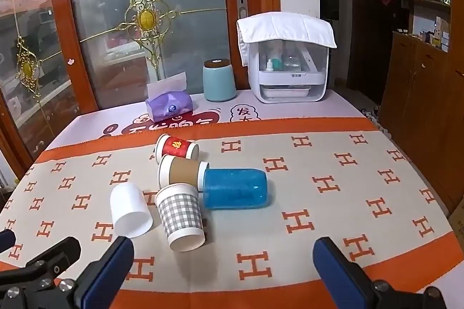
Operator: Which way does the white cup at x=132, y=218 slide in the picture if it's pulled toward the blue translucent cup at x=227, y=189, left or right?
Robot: right
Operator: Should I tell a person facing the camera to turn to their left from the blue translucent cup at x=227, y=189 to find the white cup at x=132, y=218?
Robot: no
